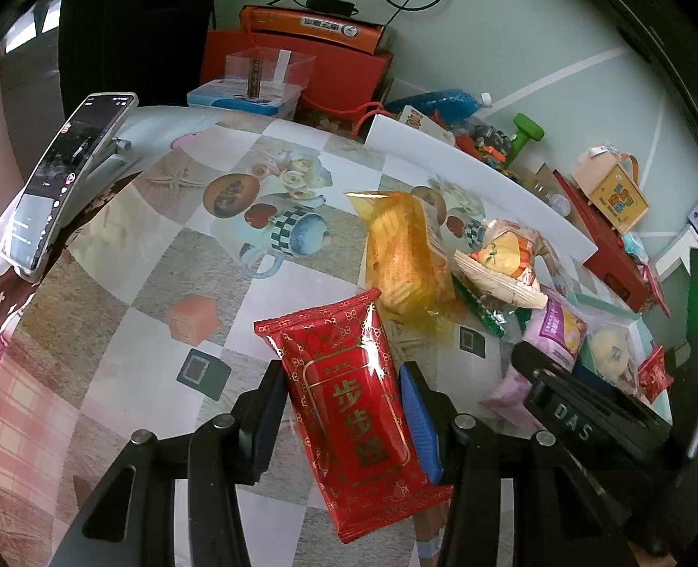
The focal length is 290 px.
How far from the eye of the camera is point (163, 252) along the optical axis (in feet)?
0.495

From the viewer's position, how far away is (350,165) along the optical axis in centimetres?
25.2

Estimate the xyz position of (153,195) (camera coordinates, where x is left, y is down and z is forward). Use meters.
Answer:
(0.135, -0.063, 0.158)

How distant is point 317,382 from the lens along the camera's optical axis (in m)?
0.111

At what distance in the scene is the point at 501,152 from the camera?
475 millimetres

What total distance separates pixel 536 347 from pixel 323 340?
118 millimetres

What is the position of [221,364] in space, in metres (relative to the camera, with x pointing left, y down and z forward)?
(0.064, 0.041, 0.131)

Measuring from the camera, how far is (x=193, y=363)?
0.412 feet

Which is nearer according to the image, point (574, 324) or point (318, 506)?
point (318, 506)

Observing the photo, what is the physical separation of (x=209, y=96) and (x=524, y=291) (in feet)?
1.357

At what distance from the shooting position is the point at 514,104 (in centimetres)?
45.8

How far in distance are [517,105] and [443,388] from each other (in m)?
0.629

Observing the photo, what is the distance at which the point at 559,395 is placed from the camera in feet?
0.307

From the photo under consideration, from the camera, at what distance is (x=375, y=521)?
8.6cm

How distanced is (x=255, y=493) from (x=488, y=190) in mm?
383

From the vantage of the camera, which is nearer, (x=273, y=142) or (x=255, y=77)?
(x=273, y=142)

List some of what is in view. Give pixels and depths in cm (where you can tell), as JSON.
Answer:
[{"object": "red snack packet", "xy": [349, 403], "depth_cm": 11.0}, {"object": "stand", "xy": [113, 151]}, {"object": "clear box", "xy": [267, 74]}]

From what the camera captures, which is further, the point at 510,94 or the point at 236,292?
the point at 510,94
